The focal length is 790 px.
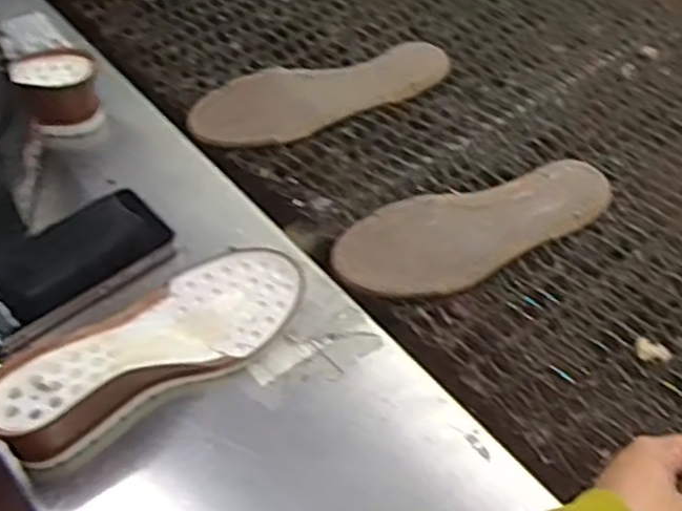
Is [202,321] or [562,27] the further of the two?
[562,27]

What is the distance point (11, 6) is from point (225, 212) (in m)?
0.38

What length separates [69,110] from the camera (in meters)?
0.70

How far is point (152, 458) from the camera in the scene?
0.52 metres

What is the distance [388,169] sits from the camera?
73.4cm

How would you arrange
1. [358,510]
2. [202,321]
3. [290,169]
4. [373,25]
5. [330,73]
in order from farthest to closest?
1. [373,25]
2. [330,73]
3. [290,169]
4. [202,321]
5. [358,510]

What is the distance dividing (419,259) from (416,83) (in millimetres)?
242

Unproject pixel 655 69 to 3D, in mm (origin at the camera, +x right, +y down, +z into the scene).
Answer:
(327, -193, 828)

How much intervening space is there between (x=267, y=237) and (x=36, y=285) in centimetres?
17.7

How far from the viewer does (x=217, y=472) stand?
51.1 cm

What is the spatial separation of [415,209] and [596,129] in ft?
0.78

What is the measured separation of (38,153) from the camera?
68.0cm

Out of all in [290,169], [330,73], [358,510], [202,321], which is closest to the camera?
[358,510]

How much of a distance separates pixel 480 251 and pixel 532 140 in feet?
0.56

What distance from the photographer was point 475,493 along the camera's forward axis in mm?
499

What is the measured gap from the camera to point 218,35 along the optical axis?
2.895 ft

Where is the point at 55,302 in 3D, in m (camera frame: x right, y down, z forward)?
(-0.210, 0.036, 0.588)

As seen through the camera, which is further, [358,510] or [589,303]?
[589,303]

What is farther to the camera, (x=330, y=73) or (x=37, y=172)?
(x=330, y=73)

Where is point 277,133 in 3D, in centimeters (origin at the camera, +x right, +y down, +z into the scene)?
(-5.8, -11.3, 75.0)

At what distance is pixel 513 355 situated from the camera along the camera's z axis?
608mm

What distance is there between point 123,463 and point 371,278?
0.23 meters

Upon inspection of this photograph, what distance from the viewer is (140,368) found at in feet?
1.68
